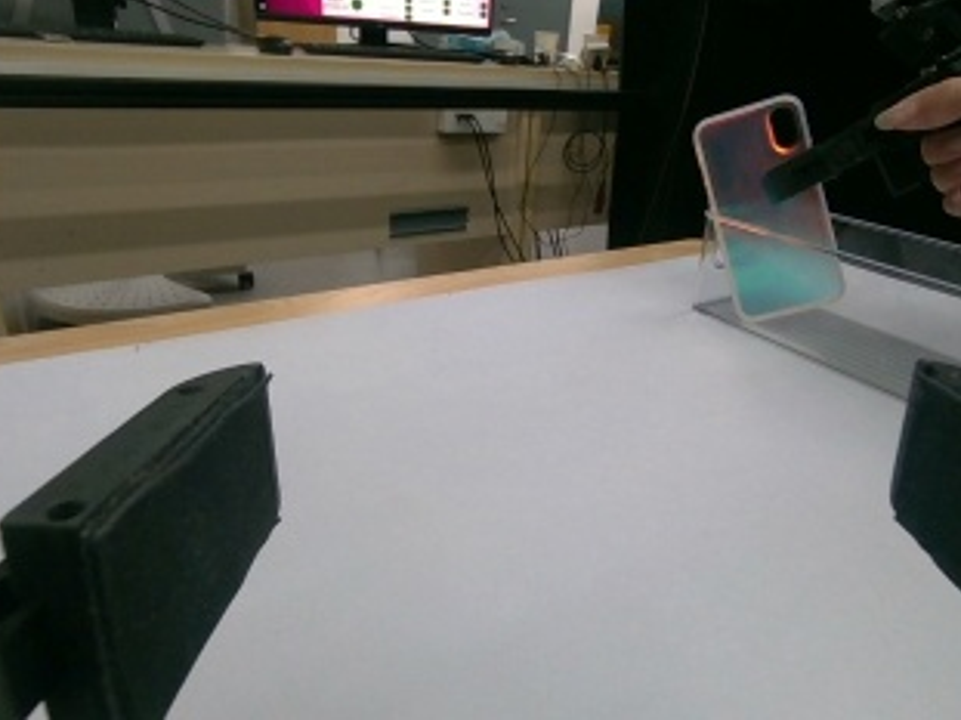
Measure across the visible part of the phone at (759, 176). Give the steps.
Actual size ~ 14.5 cm
Edge pixels: (742, 105), (793, 309)
Size in the image = sqrt((793 - 742)**2 + (309 - 105)**2) = 210 px
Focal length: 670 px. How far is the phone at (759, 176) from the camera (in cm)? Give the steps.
Depth = focal length * actual size / size in the image = 670 * 14.5 / 210 = 46.3 cm
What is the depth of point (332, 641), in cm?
20.7
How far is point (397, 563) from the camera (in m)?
0.239
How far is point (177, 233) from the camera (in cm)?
132.3
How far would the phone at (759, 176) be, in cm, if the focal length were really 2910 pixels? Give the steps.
Depth = focal length * actual size / size in the image = 2910 * 14.5 / 210 = 200.9 cm
